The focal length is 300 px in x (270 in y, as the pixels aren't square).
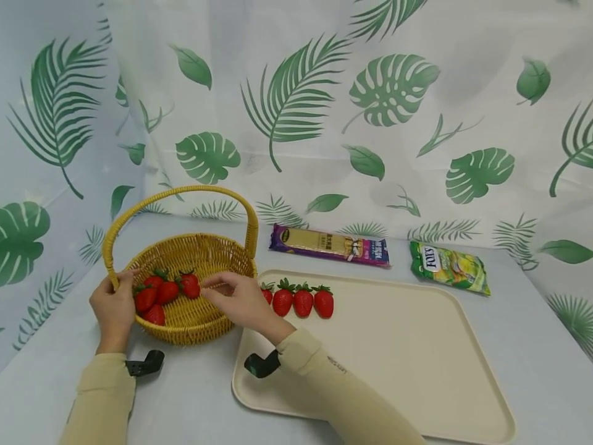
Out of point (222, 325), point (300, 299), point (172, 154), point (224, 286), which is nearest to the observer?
point (224, 286)

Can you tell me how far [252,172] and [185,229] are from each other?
0.967 feet

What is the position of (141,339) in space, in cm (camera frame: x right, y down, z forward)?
(-28.5, 23.8, 52.5)

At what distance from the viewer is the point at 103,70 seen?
459mm

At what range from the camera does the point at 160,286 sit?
57.6 cm

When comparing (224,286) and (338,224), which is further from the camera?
(338,224)

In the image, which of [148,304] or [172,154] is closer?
[148,304]

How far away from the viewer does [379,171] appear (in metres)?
0.667

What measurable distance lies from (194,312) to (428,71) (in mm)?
634

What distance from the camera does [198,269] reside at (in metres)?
0.658

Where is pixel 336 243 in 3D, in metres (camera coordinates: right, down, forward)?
(0.099, 0.058, 0.756)

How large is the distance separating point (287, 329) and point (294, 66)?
0.490 meters

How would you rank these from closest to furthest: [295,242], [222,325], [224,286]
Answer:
[224,286] < [222,325] < [295,242]

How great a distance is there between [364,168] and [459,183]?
0.204 metres

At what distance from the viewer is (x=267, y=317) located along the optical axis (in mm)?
436

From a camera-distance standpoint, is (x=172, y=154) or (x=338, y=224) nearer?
(x=172, y=154)

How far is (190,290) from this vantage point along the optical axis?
585 millimetres

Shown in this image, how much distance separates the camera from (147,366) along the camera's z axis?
0.443 metres

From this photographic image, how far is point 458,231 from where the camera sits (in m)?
0.785

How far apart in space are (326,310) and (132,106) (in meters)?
0.591

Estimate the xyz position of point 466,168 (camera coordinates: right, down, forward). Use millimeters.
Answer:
(351, -125, 656)

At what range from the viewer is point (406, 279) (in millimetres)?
694

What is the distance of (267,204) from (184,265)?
0.268 metres
